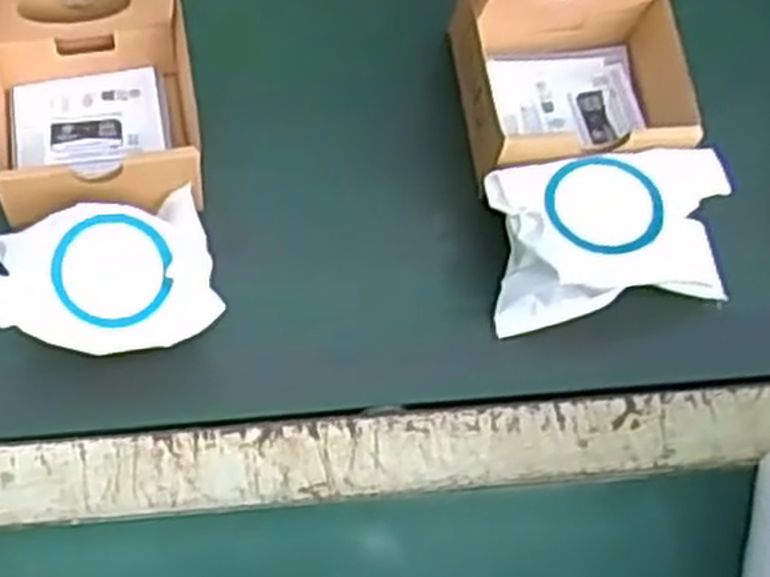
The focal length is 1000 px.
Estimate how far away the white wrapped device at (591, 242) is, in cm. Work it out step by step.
Endpoints: (487, 202), (724, 166)
True size ~ 11.6 cm
Apparent size = sqrt((724 - 487)**2 + (202 - 166)**2) = 240 px
Distance from the camera = focal length * true size / apparent size = 1000 * 11.6 / 240 = 48.3 cm
